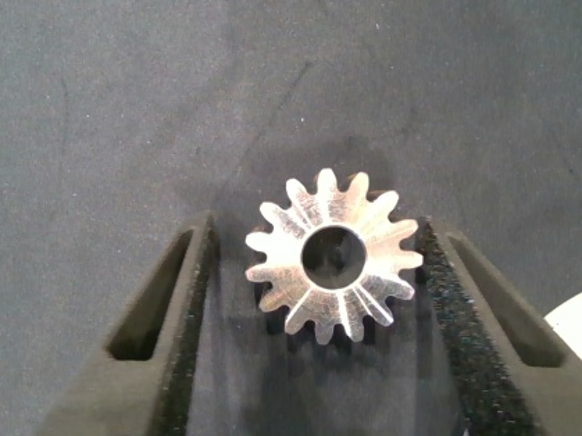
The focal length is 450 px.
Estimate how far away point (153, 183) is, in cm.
13.2
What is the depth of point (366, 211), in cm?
11.6
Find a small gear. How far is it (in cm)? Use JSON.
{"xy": [336, 261], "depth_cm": 12.9}
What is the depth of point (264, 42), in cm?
12.7
